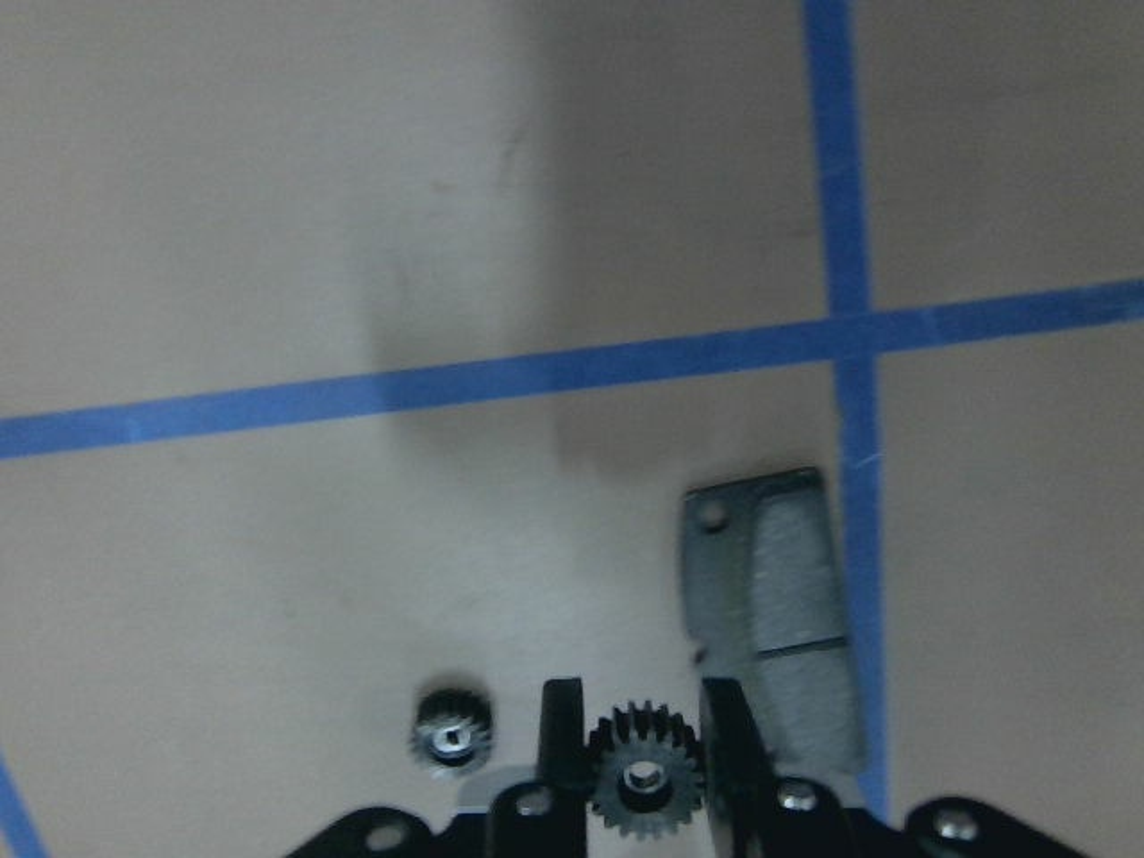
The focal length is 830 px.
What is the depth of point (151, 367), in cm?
19.1
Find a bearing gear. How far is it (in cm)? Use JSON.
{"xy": [646, 749], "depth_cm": 13.3}
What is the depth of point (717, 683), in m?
0.155
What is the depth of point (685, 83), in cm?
17.5
